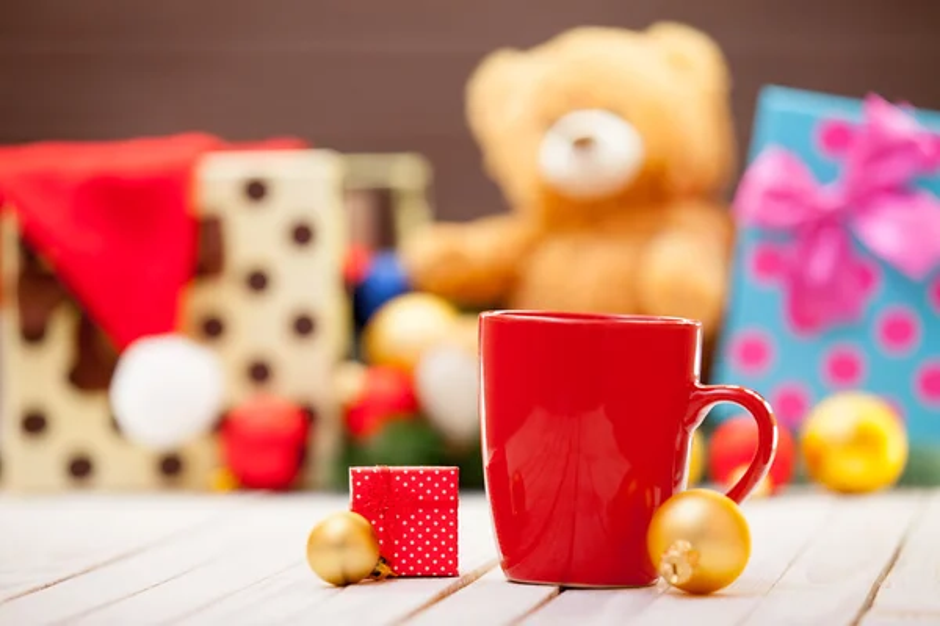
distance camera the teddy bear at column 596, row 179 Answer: 51.3 inches
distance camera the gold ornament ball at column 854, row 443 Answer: 48.1 inches
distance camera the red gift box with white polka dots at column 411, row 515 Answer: 34.6 inches
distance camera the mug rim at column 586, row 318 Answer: 33.7 inches
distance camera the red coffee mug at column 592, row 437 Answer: 33.3 inches
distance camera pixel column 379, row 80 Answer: 65.7 inches
